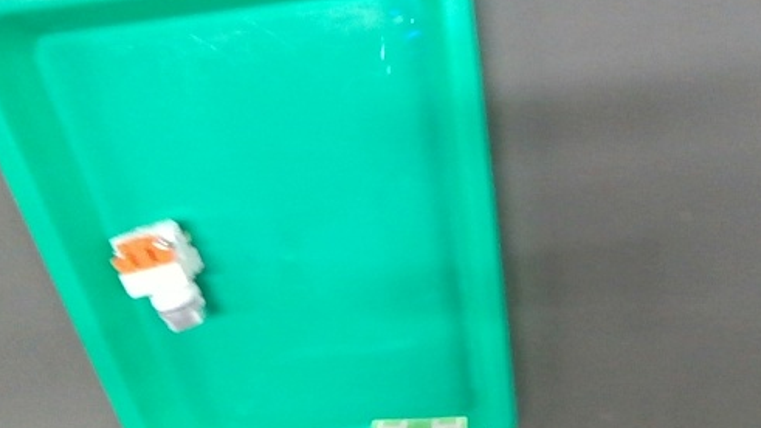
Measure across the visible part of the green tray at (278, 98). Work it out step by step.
True size ≈ 26.2 cm
Opposite edges: (38, 247), (492, 189)
Size in the image = √((492 − 38)² + (247 − 189)²) = 458 px
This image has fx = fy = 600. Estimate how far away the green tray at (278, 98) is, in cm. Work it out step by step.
Depth = focal length × true size ÷ size in the image = 600 × 26.2 ÷ 458 = 34.3 cm
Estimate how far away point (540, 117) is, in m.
0.350
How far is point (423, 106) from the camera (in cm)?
34.4
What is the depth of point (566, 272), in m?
0.395
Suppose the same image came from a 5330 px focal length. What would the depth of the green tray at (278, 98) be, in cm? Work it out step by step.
Depth = focal length × true size ÷ size in the image = 5330 × 26.2 ÷ 458 = 304.9 cm
